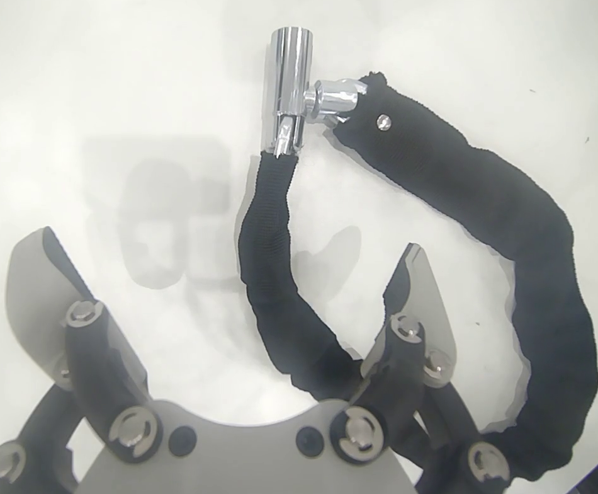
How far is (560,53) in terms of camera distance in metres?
0.163

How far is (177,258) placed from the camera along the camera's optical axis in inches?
5.81

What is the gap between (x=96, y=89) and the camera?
12.0 centimetres

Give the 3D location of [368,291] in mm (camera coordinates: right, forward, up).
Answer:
(37, 173, -24)

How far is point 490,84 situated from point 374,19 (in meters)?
0.068

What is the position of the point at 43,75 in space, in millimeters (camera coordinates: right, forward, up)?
(-115, 113, 78)

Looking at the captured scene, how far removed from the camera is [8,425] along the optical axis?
148 millimetres

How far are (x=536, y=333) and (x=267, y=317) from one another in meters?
0.154

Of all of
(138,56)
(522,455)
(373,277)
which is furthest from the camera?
(522,455)

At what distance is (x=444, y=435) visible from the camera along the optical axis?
7.6 centimetres

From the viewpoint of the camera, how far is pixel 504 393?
8.12 inches

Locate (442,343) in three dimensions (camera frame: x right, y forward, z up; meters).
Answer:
(0.041, 0.094, -0.028)

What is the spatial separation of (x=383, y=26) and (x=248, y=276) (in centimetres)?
13.4

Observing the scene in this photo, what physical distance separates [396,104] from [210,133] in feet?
0.285

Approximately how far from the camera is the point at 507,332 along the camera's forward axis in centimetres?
19.6

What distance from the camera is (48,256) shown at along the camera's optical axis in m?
0.079

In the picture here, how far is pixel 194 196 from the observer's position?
142mm

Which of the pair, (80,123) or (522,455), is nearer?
(80,123)

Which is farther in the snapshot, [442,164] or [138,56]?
[442,164]

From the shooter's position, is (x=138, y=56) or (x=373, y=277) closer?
(x=138, y=56)

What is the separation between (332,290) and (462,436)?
9.8 cm

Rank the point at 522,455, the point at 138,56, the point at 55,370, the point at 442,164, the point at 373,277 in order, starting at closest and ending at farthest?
the point at 55,370, the point at 138,56, the point at 442,164, the point at 373,277, the point at 522,455

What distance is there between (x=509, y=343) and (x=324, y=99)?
18.1 cm
